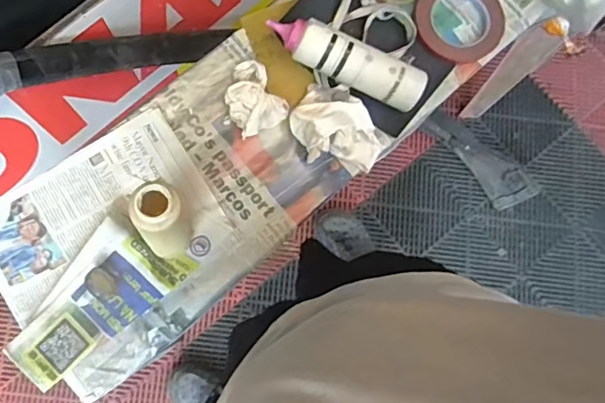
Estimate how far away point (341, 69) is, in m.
0.65
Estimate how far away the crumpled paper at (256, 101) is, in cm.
69.2
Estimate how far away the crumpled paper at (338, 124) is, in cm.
68.1
